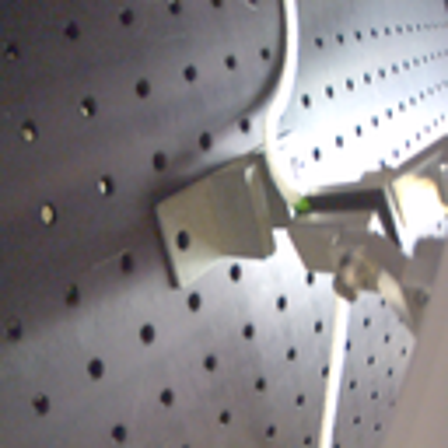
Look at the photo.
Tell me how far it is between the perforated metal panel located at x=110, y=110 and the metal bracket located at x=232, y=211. 60 mm
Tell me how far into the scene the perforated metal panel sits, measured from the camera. 140 mm
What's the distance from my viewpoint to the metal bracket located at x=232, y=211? 156 mm
